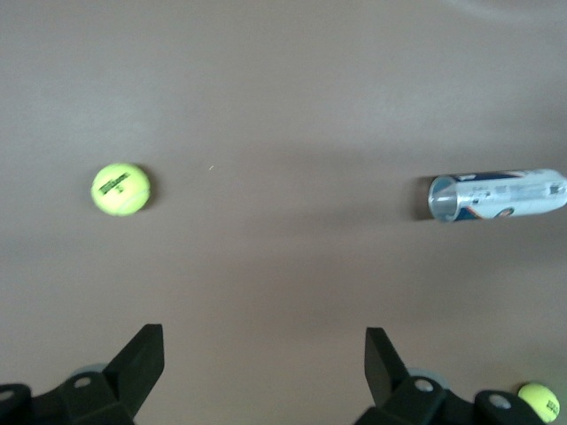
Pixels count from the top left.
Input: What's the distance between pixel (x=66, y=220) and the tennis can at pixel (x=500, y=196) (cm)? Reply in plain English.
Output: The segment joining pixel (x=66, y=220) and the tennis can at pixel (x=500, y=196) has a length of 64.9 cm.
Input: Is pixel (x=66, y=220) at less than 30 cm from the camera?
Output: No.
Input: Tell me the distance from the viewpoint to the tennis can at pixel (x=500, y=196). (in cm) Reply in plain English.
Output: The tennis can at pixel (x=500, y=196) appears at a camera distance of 52.8 cm.
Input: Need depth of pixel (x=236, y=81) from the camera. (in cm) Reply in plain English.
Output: The camera is separated from pixel (x=236, y=81) by 49.1 cm.
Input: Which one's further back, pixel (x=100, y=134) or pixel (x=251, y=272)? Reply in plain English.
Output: Of pixel (x=100, y=134) and pixel (x=251, y=272), the one farther from the camera is pixel (x=251, y=272).
